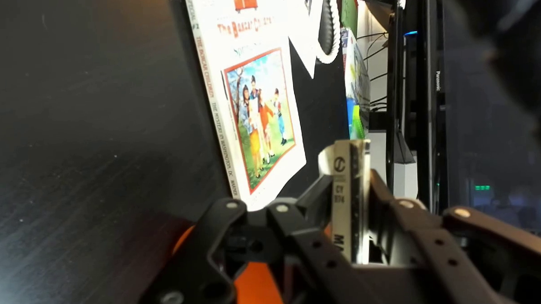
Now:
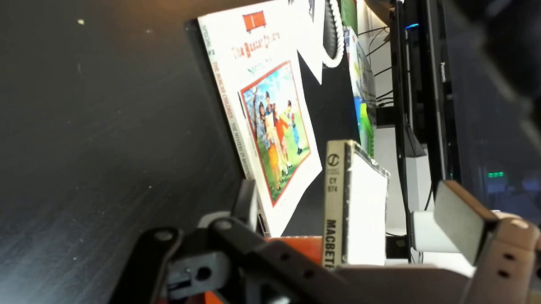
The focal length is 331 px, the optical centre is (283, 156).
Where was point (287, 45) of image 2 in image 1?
[279, 32]
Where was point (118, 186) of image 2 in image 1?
[78, 151]
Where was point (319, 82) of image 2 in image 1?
[311, 76]
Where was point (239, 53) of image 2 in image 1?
[225, 32]
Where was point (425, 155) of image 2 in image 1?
[414, 162]
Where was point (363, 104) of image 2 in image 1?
[356, 106]
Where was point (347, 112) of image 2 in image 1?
[338, 110]
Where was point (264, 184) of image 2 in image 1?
[242, 169]
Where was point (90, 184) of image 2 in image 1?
[46, 143]
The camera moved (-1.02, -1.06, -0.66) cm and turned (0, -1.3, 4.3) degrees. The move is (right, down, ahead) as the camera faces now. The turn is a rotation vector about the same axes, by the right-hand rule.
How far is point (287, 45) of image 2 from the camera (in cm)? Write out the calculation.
In image 1: (279, 32)
Lens distortion: small
With the camera's turn undone = (279, 32) rotated by (0, 1.3, -4.3) degrees = (277, 32)
Shift in y = 32 − 45 = -13 px
Pixels from centre = 32 − 156 = -124 px
Depth = (focal length × move down − pixels from centre × move ahead) ÷ shift = (331 × (-1.06) − (-124) × (-0.66)) ÷ (-13) = (-350.86 − 81.84) ÷ (-13) = -432.7 ÷ (-13) = 33.3 cm
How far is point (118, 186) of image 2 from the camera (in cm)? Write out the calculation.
In image 1: (78, 151)
Lens distortion: small
With the camera's turn undone = (78, 151) rotated by (0, 1.3, -4.3) degrees = (88, 166)
Shift in x = 88 − 118 = -30 px
Pixels from centre = 88 − 283 = -195 px
Depth = (focal length × move right − pixels from centre × move ahead) ÷ shift = (331 × (-1.02) − (-195) × (-0.66)) ÷ (-30) = (-337.62 − 128.7) ÷ (-30) = -466.32 ÷ (-30) = 15.5 cm
